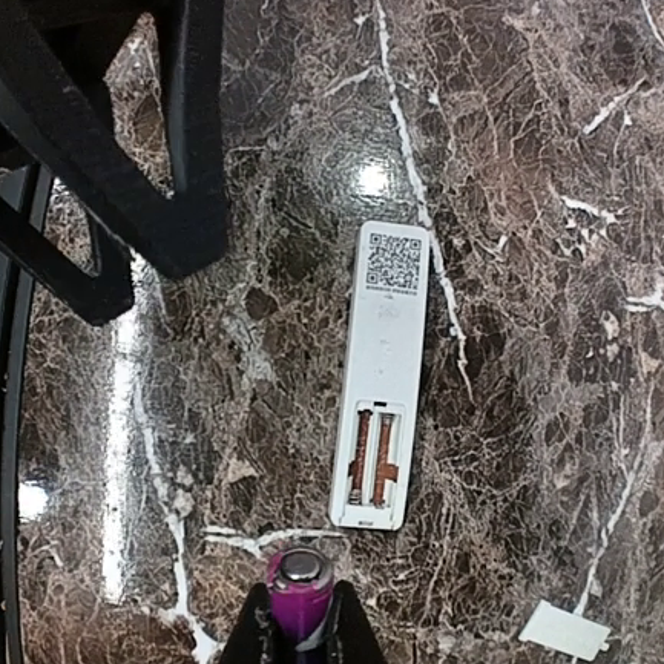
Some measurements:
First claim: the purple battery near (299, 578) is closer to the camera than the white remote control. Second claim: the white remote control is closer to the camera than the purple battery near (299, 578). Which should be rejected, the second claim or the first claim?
The second claim
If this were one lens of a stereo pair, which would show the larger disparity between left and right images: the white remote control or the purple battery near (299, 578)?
The purple battery
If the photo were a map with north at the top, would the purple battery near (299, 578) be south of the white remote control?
Yes
